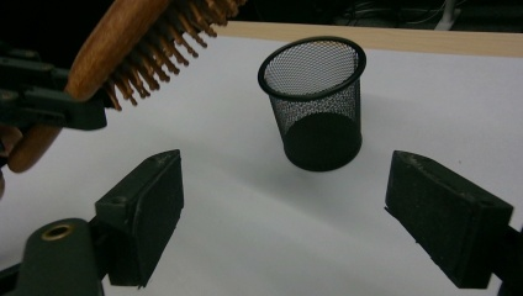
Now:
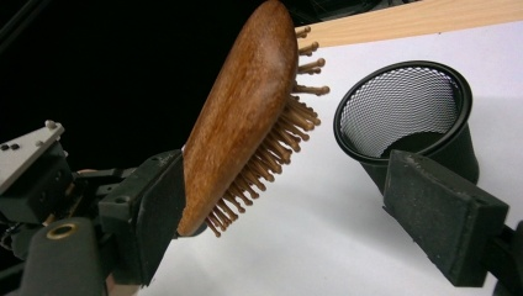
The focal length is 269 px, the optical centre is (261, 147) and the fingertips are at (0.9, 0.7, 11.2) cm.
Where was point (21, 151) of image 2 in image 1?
out of view
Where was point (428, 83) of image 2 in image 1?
[341, 59]
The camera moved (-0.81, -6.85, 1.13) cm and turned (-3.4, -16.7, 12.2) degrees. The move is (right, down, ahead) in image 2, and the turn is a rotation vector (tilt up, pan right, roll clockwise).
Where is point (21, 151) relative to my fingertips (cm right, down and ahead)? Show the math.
Match in image 1: out of view, so can't triangulate
Depth ≈ 17.4 cm
Right of the camera ≈ -15.7 cm
Down from the camera ≈ 0.2 cm
Offset = (right, down, depth) - fingertips = (-15.7, 0.2, 17.4) - (0.9, 0.7, 11.2) = (-16.6, -0.5, 6.2) cm
Between the fingers? no
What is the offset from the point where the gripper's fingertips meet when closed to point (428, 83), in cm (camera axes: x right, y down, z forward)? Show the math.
Match in image 1: (341, 59)
Lens distortion: small
Corrected for the turn = (341, 59) rotated by (3.4, 16.7, -12.2) degrees = (413, 1)
Disparity in y = 1 - 83 = -82 px
Pixels from centre = 1 - 147 = -146 px
Depth = (focal length · move down - pixels from centre · move ahead) / disparity = (269 · (-6.85) - (-146) · 1.13) / (-82) = (-1842.65 - (-164.98)) / (-82) = -1677.67 / (-82) = 20.5 cm
Right of the camera ≈ 12.9 cm
Down from the camera ≈ -5.0 cm
Offset = (right, down, depth) - fingertips = (12.9, -5.0, 20.5) - (0.9, 0.7, 11.2) = (12.0, -5.7, 9.3) cm
Between the fingers? no
